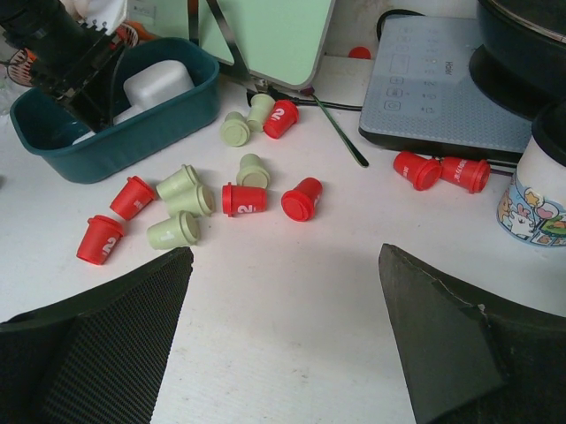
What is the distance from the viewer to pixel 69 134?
472mm

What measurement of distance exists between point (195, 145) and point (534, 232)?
1.240ft

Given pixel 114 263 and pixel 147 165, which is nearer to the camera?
pixel 114 263

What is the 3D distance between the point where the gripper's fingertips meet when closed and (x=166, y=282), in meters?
0.045

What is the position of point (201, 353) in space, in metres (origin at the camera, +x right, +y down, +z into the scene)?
(-0.070, 0.115, 0.285)

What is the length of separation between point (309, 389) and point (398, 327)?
0.553 feet

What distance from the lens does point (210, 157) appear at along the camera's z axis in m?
0.426

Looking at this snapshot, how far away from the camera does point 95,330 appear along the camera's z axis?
78mm

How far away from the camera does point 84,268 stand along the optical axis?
13.52 inches

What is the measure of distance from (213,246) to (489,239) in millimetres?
267

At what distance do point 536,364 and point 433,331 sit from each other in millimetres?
40

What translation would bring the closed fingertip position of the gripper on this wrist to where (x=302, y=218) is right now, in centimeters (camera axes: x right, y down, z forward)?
(2.3, -1.3, 19.9)

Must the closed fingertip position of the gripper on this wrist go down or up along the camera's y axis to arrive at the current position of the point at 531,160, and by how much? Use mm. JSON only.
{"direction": "up", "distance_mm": 62}

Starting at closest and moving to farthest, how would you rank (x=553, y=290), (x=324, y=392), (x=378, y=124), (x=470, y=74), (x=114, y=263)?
(x=324, y=392), (x=553, y=290), (x=114, y=263), (x=378, y=124), (x=470, y=74)

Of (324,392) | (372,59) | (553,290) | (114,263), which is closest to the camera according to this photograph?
(324,392)

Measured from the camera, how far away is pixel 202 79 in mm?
490

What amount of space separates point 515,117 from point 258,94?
292 mm

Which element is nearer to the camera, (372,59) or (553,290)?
(553,290)

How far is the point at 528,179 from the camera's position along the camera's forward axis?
0.934 feet

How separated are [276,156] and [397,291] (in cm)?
31.4

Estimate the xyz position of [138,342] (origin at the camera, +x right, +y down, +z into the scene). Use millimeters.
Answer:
(-43, 37, 100)

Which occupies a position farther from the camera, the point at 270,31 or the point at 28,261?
the point at 270,31

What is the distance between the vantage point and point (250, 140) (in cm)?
44.0

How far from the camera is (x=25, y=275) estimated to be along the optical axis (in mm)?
344

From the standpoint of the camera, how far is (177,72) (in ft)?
1.538

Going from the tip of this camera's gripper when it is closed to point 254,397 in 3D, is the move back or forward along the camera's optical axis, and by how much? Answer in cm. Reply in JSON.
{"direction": "forward", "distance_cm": 11.4}

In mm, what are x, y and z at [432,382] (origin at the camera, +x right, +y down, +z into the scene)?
(41, 46, 95)
